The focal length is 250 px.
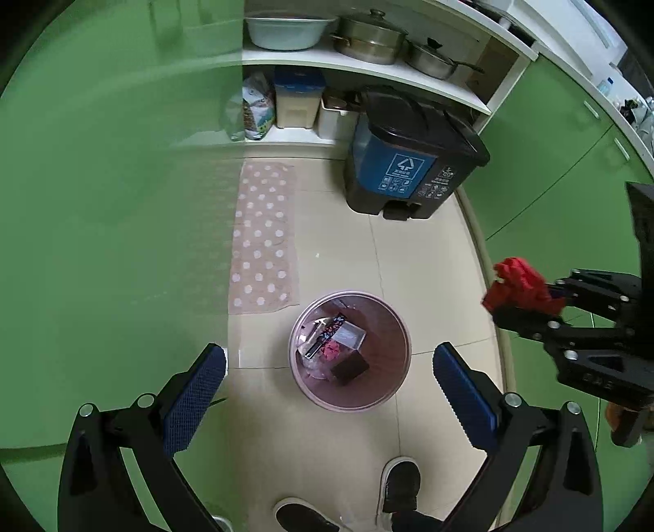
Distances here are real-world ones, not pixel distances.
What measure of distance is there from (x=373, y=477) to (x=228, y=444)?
0.42 metres

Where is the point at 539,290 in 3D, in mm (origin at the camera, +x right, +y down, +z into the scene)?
(142, 10, 126)

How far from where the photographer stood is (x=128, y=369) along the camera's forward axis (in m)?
0.14

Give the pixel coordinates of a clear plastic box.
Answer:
(348, 335)

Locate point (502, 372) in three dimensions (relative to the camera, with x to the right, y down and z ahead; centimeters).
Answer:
(65.0, 35.9, 73.0)

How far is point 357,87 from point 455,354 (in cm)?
106.0

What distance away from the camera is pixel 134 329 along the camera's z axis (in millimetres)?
166

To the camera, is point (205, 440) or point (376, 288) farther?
point (376, 288)

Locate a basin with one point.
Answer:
(285, 29)

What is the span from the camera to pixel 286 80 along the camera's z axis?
2.167 ft

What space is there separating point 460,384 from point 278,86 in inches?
36.18

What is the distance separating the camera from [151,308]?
20.5cm

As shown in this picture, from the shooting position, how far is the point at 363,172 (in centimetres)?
71.6

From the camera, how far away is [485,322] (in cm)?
80.1

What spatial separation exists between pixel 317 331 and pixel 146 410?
516mm

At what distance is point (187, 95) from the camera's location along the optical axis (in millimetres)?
230

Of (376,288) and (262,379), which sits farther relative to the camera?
(376,288)

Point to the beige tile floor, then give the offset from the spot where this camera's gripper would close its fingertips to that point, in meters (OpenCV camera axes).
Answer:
(429, 266), offset (0.357, -0.070, 0.713)

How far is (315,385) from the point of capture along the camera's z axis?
507 mm

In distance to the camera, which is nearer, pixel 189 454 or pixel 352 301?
pixel 189 454
